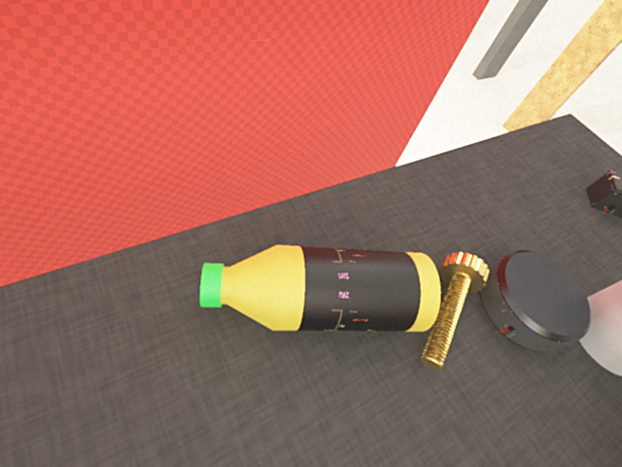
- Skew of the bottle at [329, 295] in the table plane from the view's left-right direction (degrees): 3
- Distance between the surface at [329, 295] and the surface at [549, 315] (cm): 19.1
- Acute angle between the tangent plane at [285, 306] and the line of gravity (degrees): 41
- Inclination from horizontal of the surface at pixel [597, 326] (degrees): 88
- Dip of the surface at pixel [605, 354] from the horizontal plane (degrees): 88
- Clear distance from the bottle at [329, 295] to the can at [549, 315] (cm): 7.6
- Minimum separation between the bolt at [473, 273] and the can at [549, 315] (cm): 0.4
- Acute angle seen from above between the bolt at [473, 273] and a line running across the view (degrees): 59
